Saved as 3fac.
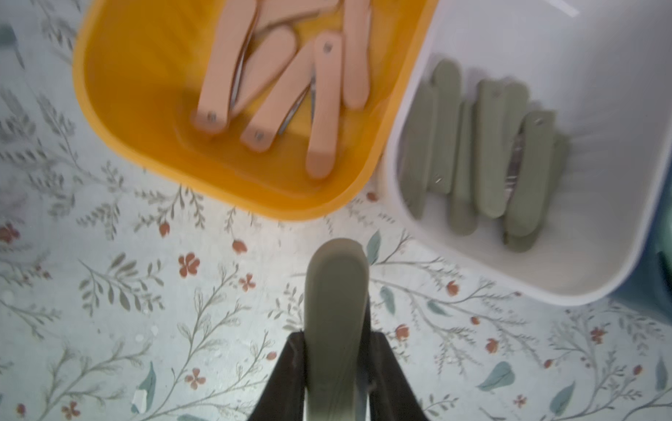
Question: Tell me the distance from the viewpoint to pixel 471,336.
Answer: 20.5 centimeters.

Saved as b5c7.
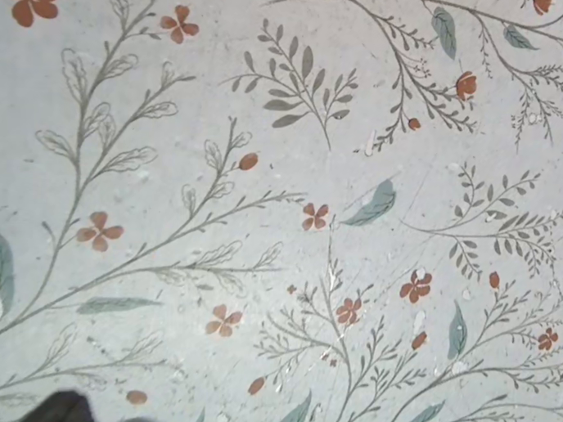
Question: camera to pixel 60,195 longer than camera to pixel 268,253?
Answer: No.

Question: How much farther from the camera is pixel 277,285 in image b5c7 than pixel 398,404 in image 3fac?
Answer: 17.9 centimeters.

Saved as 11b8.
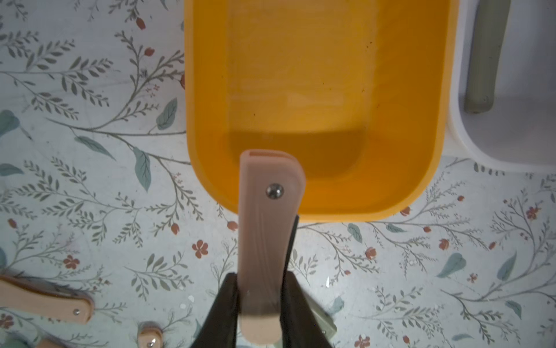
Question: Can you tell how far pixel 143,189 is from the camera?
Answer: 18.7 centimeters.

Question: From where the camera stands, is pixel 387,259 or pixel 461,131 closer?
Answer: Pixel 461,131.

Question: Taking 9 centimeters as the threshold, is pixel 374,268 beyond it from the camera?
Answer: Yes.

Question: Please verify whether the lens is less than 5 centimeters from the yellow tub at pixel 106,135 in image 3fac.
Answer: No.

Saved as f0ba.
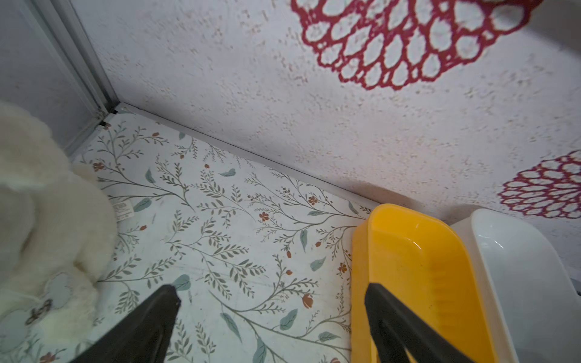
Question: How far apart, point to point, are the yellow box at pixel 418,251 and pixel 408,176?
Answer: 11.8 centimeters.

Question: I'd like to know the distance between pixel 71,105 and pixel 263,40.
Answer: 33.3 centimeters.

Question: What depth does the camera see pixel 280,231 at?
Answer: 31.6 centimeters.

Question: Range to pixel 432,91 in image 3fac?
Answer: 19.1 centimeters.

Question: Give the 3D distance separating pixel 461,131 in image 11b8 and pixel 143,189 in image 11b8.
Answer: 25.3 centimeters.

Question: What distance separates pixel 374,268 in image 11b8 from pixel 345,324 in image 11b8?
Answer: 6.4 centimeters.

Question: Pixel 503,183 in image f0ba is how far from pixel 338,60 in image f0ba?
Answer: 30.0 centimeters.

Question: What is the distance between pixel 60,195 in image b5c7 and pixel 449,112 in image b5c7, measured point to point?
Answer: 15.4 centimeters.

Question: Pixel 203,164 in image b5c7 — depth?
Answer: 21.2 centimeters.

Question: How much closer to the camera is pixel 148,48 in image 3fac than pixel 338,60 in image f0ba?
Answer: 9.0 centimeters.

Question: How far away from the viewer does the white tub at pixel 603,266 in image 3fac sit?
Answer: 15.2 centimeters.

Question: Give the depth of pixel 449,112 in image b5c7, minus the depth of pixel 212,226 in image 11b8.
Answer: 4.1 centimeters.

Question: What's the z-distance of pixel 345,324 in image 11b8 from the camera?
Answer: 20.5 centimeters.

